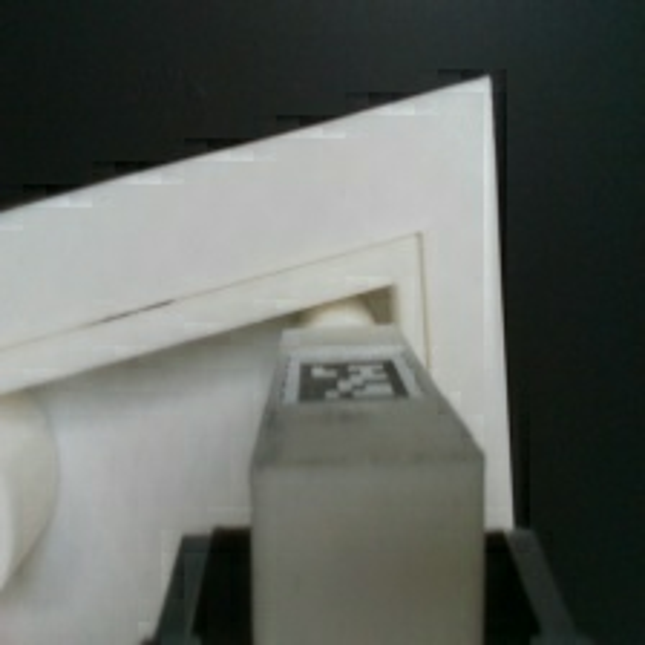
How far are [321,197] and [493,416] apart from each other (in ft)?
0.193

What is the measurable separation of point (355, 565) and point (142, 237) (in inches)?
3.36

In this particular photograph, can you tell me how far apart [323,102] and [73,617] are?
13.6cm

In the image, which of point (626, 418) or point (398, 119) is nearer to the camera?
point (398, 119)

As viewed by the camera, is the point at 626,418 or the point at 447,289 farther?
the point at 626,418

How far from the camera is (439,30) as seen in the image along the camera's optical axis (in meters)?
0.144

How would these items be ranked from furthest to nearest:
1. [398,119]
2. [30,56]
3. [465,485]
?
[30,56]
[398,119]
[465,485]

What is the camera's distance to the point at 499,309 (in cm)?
12.4

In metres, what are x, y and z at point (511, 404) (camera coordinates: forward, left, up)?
(0.158, -0.064, -0.017)

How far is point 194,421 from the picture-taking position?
156 mm

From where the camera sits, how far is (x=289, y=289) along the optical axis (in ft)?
0.407

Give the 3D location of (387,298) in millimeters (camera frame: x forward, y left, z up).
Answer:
(130, -17, 3)

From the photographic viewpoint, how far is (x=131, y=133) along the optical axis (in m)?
0.147

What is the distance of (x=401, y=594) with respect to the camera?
0.209 ft

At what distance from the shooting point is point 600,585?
16.5 cm

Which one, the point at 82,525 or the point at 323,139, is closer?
the point at 323,139

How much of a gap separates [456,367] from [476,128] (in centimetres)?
3.6

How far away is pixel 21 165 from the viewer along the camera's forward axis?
0.486 feet

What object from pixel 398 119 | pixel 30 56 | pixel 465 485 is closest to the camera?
pixel 465 485

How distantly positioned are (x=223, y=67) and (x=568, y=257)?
0.389 feet

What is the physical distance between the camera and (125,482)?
6.25 inches

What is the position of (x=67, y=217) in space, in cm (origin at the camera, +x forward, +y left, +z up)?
(12.1, 6.9, 1.5)

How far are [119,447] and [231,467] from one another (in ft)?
0.127
